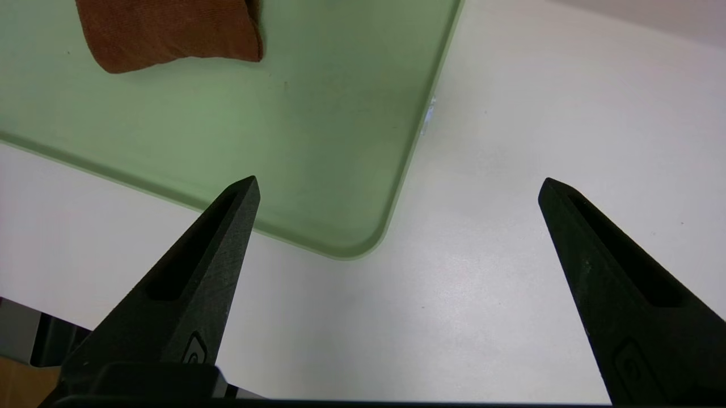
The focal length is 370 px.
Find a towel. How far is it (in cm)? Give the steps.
Pixel: (142, 33)
Opposite edges: (84, 36), (260, 36)
Size in the image = 260 − 84 = 176 px
True size ≈ 12.1 cm
Depth = focal length × true size / size in the image = 370 × 12.1 / 176 = 25.4 cm
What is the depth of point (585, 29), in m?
0.262
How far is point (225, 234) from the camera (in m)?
0.094
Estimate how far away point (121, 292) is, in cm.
31.7
